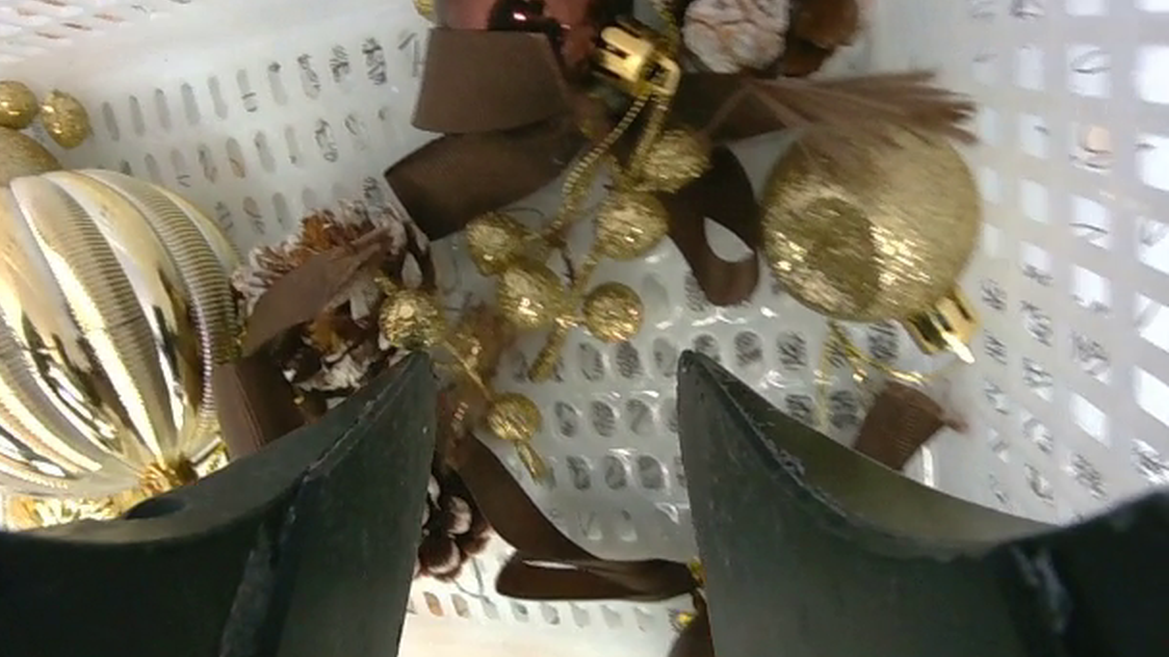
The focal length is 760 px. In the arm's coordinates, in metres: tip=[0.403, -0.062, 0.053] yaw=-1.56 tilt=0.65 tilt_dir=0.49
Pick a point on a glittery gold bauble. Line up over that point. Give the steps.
Glittery gold bauble: pixel (6, 101)
Where the gripper would land: (587, 334)
Offset right in the image ≈ -0.163 m
Offset up in the image ≈ 0.050 m
Image right, in the arm's axes = (cos(yaw), sin(yaw)) = (cos(-1.56), sin(-1.56)) = (0.011, -1.000)
Image up, in the arm's axes = (-sin(yaw), cos(yaw)) = (1.000, 0.011)
Move = offset right × image right + offset up × image up = -0.163 × (0.011, -1.000) + 0.050 × (1.000, 0.011) = (0.048, 0.164) m
New position = tip + move = (0.403, -0.062) + (0.048, 0.164) = (0.451, 0.102) m
Length of the move = √(0.048² + 0.164²) = 0.171 m
Already lined up (within 0.02 m)? 0.171 ≥ 0.02, so no
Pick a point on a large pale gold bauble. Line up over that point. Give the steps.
Large pale gold bauble: pixel (87, 313)
Where the gripper would land: (587, 334)
Offset right in the image ≈ -0.087 m
Offset up in the image ≈ 0.014 m
Image right, in the arm's axes = (cos(yaw), sin(yaw)) = (cos(-1.56), sin(-1.56)) = (0.011, -1.000)
Image up, in the arm's axes = (-sin(yaw), cos(yaw)) = (1.000, 0.011)
Move = offset right × image right + offset up × image up = -0.087 × (0.011, -1.000) + 0.014 × (1.000, 0.011) = (0.013, 0.087) m
New position = tip + move = (0.403, -0.062) + (0.013, 0.087) = (0.416, 0.025) m
Length of the move = √(0.013² + 0.087²) = 0.088 m
Already lined up (within 0.02 m)? 0.088 ≥ 0.02, so no
